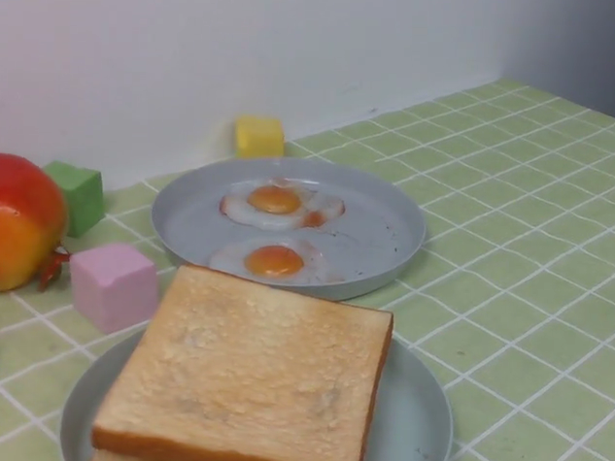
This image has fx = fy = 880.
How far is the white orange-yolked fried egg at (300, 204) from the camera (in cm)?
69.5
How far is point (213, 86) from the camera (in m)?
0.697
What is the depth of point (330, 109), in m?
0.814
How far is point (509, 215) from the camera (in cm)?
76.2
